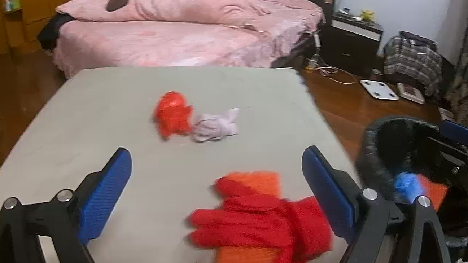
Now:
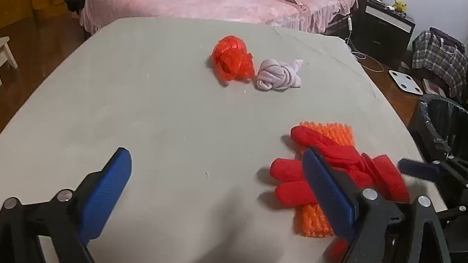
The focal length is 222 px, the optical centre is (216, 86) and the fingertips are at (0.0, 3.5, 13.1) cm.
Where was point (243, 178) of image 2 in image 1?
[173, 223]
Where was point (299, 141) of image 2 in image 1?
[222, 191]
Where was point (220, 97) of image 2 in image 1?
[160, 152]
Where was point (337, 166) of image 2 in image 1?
[253, 214]
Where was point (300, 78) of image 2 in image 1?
[236, 126]
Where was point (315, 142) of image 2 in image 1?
[235, 192]
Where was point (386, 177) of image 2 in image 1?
[306, 220]
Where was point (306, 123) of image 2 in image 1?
[231, 173]
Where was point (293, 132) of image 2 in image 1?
[218, 183]
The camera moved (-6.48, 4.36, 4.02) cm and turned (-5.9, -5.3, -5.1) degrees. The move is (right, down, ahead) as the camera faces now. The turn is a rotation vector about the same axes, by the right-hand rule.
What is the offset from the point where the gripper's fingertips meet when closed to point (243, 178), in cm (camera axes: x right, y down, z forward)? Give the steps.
In image 1: (173, 223)
Lens distortion: too large to triangulate
Estimated depth ≈ 18.5 cm
Right of the camera ≈ 2.4 cm
Down from the camera ≈ 8.2 cm
Offset = (right, down, depth) - fingertips = (2.4, 8.2, 18.5) - (0.0, 3.5, 13.1) = (2.4, 4.7, 5.4) cm
Would closing now pinch that exact spot? no
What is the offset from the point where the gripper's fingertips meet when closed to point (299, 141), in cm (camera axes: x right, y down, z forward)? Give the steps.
In image 1: (222, 191)
Lens distortion: too large to triangulate
Estimated depth ≈ 21.0 cm
Right of the camera ≈ 8.5 cm
Down from the camera ≈ 5.7 cm
Offset = (right, down, depth) - fingertips = (8.5, 5.7, 21.0) - (0.0, 3.5, 13.1) = (8.5, 2.2, 7.9) cm
Would closing now pinch that exact spot? no
